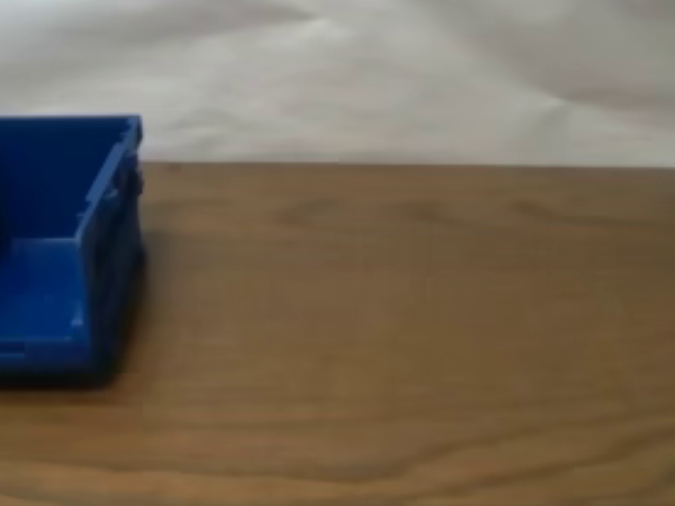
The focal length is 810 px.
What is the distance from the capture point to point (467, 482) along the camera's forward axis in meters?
0.332

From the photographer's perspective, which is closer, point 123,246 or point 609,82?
point 123,246

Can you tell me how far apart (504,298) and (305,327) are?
0.385ft

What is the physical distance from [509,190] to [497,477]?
294 millimetres

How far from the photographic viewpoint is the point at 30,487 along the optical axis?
32.5 cm

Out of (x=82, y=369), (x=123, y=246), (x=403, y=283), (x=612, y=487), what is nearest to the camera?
(x=612, y=487)

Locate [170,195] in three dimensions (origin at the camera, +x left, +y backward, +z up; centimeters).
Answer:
(11.7, -56.7, 4.0)

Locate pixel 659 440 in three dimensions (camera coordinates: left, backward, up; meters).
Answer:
(-0.144, -0.356, -0.084)

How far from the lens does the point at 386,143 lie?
0.612m

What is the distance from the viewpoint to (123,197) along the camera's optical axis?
0.425 m

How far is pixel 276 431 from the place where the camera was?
35.7 cm

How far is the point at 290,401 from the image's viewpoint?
375mm

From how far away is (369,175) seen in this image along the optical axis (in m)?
0.603

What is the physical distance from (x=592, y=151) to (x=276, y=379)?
35.2 centimetres

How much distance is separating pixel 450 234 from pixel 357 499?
24.0 centimetres

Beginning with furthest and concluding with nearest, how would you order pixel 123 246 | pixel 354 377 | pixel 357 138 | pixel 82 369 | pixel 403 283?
1. pixel 357 138
2. pixel 403 283
3. pixel 123 246
4. pixel 354 377
5. pixel 82 369

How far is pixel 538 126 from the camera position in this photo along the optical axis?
1.999 feet

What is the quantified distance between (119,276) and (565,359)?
0.758 feet

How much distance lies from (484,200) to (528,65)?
106 mm

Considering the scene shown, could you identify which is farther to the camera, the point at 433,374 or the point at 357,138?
the point at 357,138

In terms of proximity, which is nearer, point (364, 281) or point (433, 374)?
point (433, 374)

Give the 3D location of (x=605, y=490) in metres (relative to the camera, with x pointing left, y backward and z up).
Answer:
(-0.111, -0.330, -0.098)

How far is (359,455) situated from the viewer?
344 millimetres
